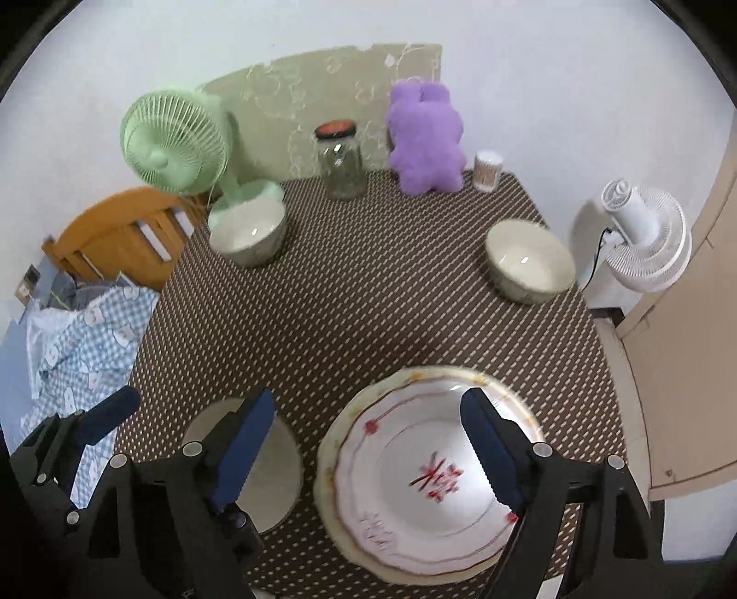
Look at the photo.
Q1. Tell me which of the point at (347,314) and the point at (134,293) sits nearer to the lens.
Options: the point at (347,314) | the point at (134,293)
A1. the point at (347,314)

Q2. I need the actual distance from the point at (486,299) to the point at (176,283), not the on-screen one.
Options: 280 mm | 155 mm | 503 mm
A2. 503 mm

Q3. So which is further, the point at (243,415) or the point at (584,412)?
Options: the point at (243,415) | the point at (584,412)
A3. the point at (584,412)

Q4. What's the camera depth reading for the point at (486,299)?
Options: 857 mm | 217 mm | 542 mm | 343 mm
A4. 343 mm

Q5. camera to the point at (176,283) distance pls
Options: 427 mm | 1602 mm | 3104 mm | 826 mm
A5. 427 mm

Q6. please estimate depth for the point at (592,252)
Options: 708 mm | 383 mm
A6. 708 mm

